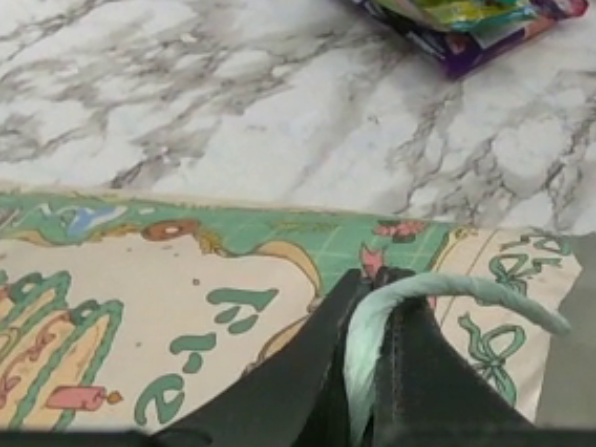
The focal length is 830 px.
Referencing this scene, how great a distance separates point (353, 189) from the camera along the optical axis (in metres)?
0.521

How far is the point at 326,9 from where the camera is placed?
631 millimetres

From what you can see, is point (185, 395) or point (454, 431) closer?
point (454, 431)

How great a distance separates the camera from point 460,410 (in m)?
0.083

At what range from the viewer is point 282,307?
0.812ft

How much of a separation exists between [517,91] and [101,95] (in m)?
0.289

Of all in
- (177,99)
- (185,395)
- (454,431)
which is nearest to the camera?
(454,431)

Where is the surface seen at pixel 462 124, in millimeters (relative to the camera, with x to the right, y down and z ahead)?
(114, -68, 558)

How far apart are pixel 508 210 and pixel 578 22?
21.7 cm

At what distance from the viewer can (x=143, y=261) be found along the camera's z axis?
0.284 meters

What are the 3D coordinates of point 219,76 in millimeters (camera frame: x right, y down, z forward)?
(-53, -103, 581)

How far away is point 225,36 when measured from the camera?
608 mm

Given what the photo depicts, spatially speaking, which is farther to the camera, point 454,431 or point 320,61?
point 320,61

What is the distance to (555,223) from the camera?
1.660ft

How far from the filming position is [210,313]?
25.5cm

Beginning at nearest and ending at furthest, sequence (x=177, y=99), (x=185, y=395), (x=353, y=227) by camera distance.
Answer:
(x=185, y=395) → (x=353, y=227) → (x=177, y=99)

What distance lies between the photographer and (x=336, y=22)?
0.623 meters

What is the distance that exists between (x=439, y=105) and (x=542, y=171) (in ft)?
0.287

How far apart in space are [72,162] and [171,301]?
28.9 centimetres

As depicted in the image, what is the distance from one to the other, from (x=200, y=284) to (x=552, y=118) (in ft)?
1.239

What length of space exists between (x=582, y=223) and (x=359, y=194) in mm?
143

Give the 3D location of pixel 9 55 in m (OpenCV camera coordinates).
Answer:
(-0.195, -0.116, 0.589)

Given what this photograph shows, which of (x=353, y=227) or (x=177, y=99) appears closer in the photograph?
(x=353, y=227)
